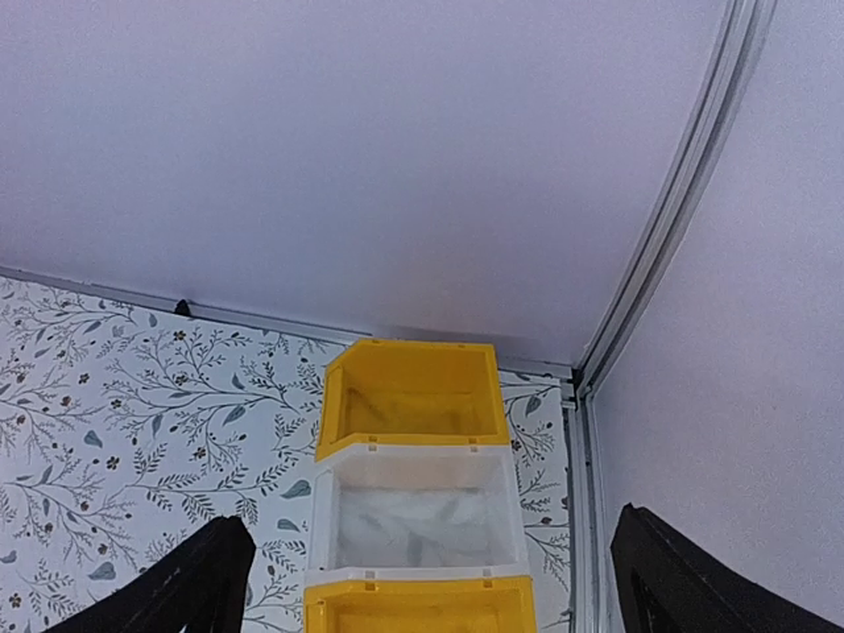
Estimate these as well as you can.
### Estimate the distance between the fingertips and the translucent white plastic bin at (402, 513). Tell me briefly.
The gap is 13 inches.

